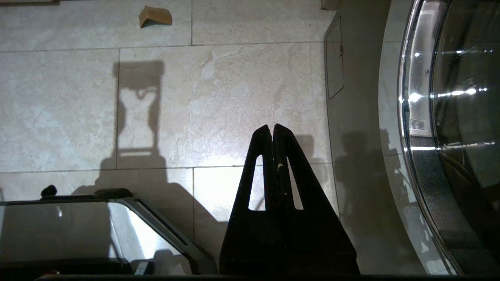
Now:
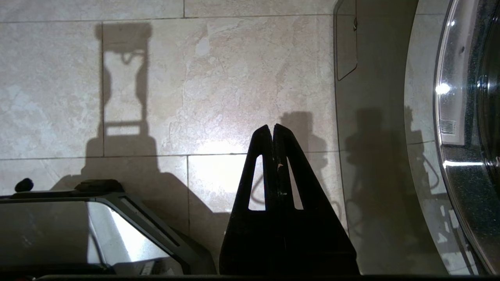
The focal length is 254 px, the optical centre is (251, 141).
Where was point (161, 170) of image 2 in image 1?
[169, 181]
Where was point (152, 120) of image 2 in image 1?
[162, 136]
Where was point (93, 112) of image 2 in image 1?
[108, 129]
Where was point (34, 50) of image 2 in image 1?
[58, 74]
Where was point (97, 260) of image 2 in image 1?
[115, 256]
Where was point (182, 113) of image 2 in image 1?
[188, 129]
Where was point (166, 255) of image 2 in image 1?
[177, 252]
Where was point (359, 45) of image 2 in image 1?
[344, 67]
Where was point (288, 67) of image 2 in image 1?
[285, 87]
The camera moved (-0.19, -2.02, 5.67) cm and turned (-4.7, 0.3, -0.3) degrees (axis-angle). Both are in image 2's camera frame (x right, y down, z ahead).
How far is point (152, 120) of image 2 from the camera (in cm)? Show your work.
Same point in image 1: (162, 136)
Lens distortion: small
With the camera's turn undone = (162, 136) rotated by (4.7, -0.3, 0.3) degrees = (160, 115)
Disparity in x = 160 − 152 = 8 px, too small to triangulate
Depth by eye ≈ 60.5 cm
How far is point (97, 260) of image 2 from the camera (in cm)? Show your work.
Same point in image 1: (115, 256)
Lens distortion: small
With the camera's turn undone = (115, 256) rotated by (4.7, -0.3, 0.3) degrees = (117, 231)
Disparity in y = 231 − 260 = -29 px
Pixels from centre = 231 − 141 = 90 px
Depth = (focal length × move down − pixels from centre × move ahead) ÷ disparity = (254 × (-2.02) − 90 × 5.67) ÷ (-29) = (-513.08 − 510.3) ÷ (-29) = -1023.38 ÷ (-29) = 35.3 cm
